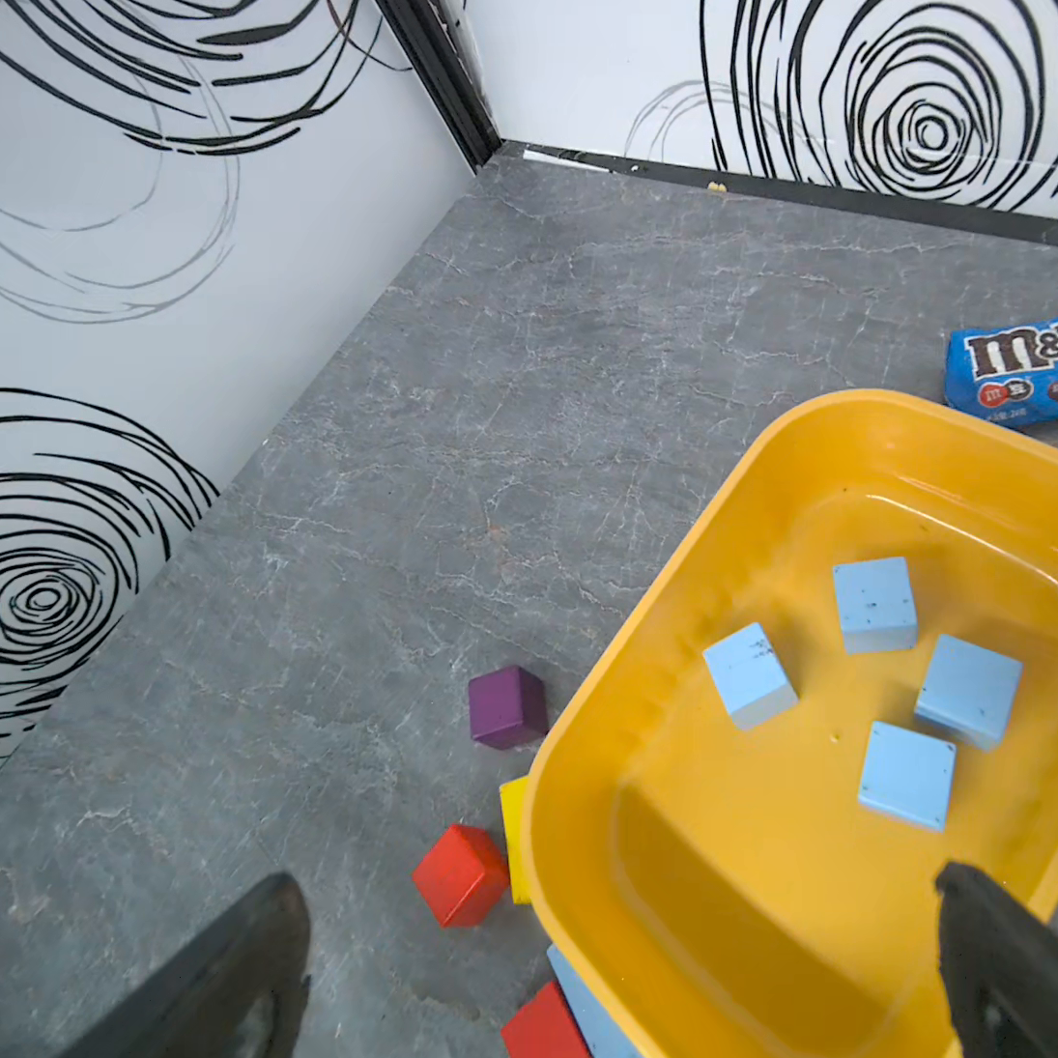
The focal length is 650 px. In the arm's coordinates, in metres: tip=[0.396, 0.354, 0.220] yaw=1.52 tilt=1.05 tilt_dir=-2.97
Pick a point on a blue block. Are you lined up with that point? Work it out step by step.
Blue block: at (906, 777)
Going straight down, the gripper lands at: (797, 934)
Offset right in the image ~ 0.050 m
Offset up in the image ~ 0.048 m
Image right, in the arm's axes = (cos(yaw), sin(yaw)) = (cos(1.52), sin(1.52)) = (0.051, 0.999)
Image up, in the arm's axes = (-sin(yaw), cos(yaw)) = (-0.999, 0.051)
Move = offset right * image right + offset up * image up = 0.050 * (0.051, 0.999) + 0.048 * (-0.999, 0.051) = (-0.045, 0.052) m
New position = tip + move = (0.396, 0.354) + (-0.045, 0.052) = (0.351, 0.406) m
Distance to move = sqrt((-0.045)**2 + 0.052**2) = 0.069 m
Lined up (within 0.02 m)? 0.069 >= 0.02, so no
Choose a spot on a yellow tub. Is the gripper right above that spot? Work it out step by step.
Yellow tub: at (732, 901)
Going straight down, the gripper lands at: (797, 934)
Offset right in the image ~ -0.026 m
Offset up in the image ~ 0.011 m
Image right, in the arm's axes = (cos(yaw), sin(yaw)) = (cos(1.52), sin(1.52)) = (0.051, 0.999)
Image up, in the arm's axes = (-sin(yaw), cos(yaw)) = (-0.999, 0.051)
Move = offset right * image right + offset up * image up = -0.026 * (0.051, 0.999) + 0.011 * (-0.999, 0.051) = (-0.012, -0.025) m
New position = tip + move = (0.396, 0.354) + (-0.012, -0.025) = (0.384, 0.329) m
Distance to move = sqrt((-0.012)**2 + (-0.025)**2) = 0.028 m
Lined up (within 0.02 m)? 0.028 >= 0.02, so no
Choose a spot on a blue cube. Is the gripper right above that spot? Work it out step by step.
Blue cube: at (868, 584)
Going straight down, the gripper lands at: (797, 934)
Offset right in the image ~ 0.049 m
Offset up in the image ~ 0.121 m
Image right, in the arm's axes = (cos(yaw), sin(yaw)) = (cos(1.52), sin(1.52)) = (0.051, 0.999)
Image up, in the arm's axes = (-sin(yaw), cos(yaw)) = (-0.999, 0.051)
Move = offset right * image right + offset up * image up = 0.049 * (0.051, 0.999) + 0.121 * (-0.999, 0.051) = (-0.118, 0.055) m
New position = tip + move = (0.396, 0.354) + (-0.118, 0.055) = (0.278, 0.409) m
Distance to move = sqrt((-0.118)**2 + 0.055**2) = 0.130 m
Lined up (within 0.02 m)? 0.130 >= 0.02, so no
